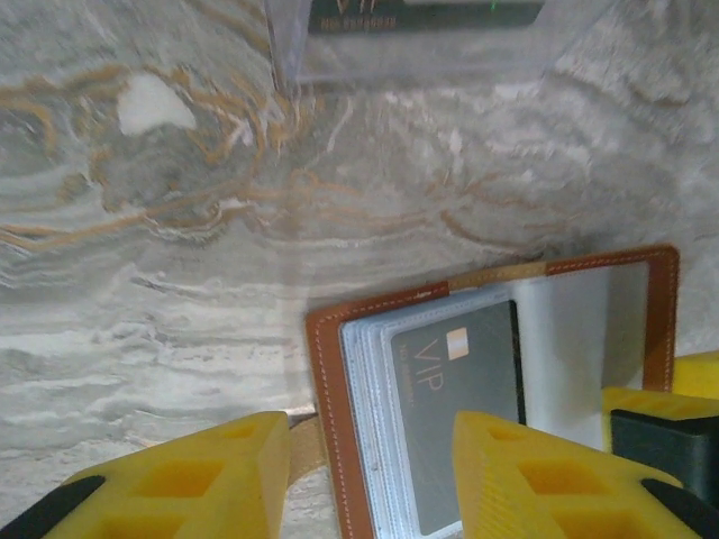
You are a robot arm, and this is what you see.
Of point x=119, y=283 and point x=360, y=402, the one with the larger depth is point x=360, y=402.
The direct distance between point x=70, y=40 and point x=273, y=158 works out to 6.5 cm.
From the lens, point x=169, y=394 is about 14.8 cm away.
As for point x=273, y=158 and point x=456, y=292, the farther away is point x=456, y=292.
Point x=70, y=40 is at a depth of 12.4 cm.
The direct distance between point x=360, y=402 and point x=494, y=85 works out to 13.0 cm.
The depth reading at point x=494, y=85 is 16.9 cm.
